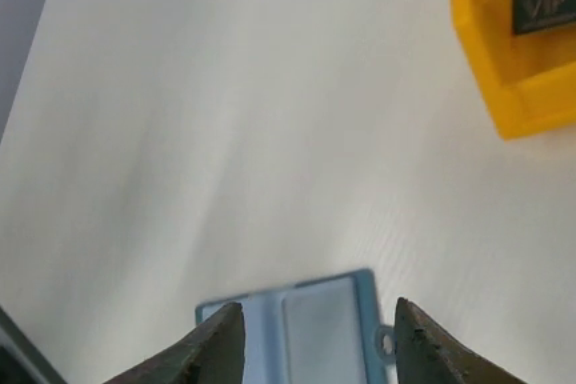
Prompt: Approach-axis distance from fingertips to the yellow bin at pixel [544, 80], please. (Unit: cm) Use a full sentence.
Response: Along the gripper's pointing direction, the yellow bin at pixel [544, 80] lies ahead of the fingertips by 13.1 cm.

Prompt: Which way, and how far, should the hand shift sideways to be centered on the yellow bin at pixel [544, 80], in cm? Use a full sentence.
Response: The horizontal offset in the image from the tool tip to the yellow bin at pixel [544, 80] is 10.2 cm right.

